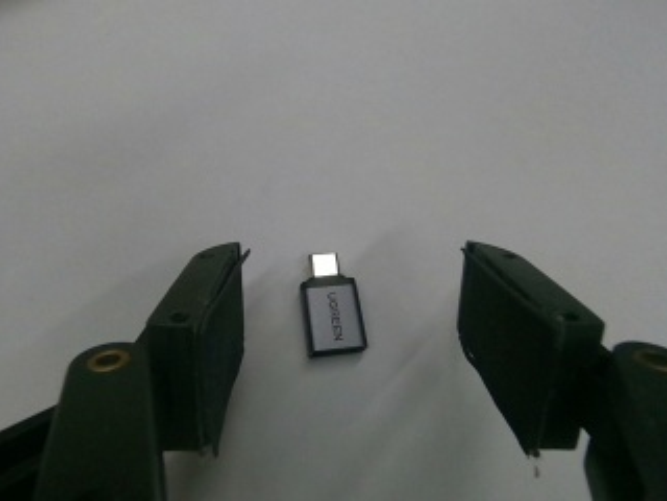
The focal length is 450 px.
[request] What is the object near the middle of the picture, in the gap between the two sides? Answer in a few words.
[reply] A small UGREEN USB-C adapter
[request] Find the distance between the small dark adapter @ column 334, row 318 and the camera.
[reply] About 11.3 cm.
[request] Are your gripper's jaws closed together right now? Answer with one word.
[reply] No
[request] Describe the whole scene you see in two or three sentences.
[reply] A small dark adapter with a silver metal connector lies on a plain, pale surface. Two dark gripper jaws are open on either side of it, and the rest of the surface looks empty.
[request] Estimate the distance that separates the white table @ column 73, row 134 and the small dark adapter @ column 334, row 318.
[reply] About 9.3 cm.
